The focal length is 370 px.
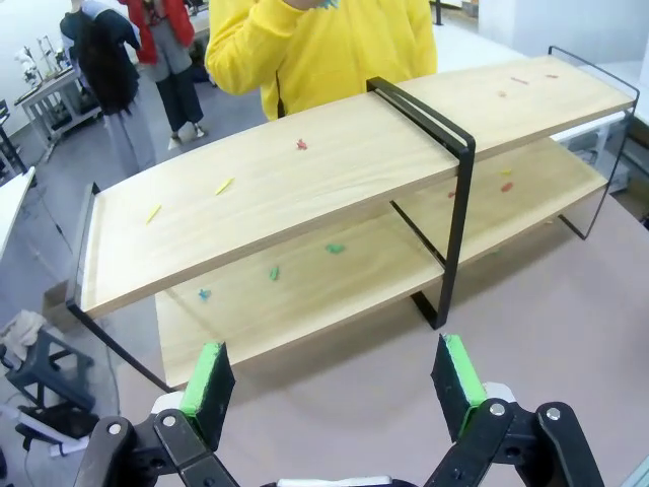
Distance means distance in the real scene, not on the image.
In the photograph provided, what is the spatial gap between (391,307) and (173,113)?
2.957m

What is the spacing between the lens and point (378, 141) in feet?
1.269

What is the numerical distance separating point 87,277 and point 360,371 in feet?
1.390

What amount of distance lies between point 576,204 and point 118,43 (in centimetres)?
251.6

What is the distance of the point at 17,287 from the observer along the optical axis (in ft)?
6.818

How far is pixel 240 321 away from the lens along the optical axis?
47.5 cm

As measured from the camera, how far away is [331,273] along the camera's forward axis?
0.507 meters

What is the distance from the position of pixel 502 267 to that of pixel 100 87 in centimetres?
251.1

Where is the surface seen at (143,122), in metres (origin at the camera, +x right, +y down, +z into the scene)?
(-1.370, -0.956, 2.434)

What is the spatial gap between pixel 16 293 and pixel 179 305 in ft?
8.493

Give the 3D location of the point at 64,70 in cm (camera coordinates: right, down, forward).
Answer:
(-321.6, -220.1, 333.5)

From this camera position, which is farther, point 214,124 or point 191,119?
point 214,124

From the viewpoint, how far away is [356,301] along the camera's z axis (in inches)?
18.52

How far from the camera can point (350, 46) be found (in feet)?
2.367

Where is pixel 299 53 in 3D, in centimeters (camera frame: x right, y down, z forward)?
(-5.5, -42.5, 72.2)

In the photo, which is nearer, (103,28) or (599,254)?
(599,254)

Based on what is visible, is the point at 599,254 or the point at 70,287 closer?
the point at 70,287

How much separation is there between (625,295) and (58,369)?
230.5 centimetres

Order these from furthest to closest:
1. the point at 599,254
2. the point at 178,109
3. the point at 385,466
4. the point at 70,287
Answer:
the point at 178,109
the point at 599,254
the point at 385,466
the point at 70,287

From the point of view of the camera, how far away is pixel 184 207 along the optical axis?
36.2 centimetres

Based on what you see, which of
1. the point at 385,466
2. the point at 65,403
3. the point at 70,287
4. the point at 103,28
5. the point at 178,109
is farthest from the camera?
the point at 178,109

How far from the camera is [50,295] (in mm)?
1696

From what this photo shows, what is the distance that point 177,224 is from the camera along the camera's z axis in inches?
13.57
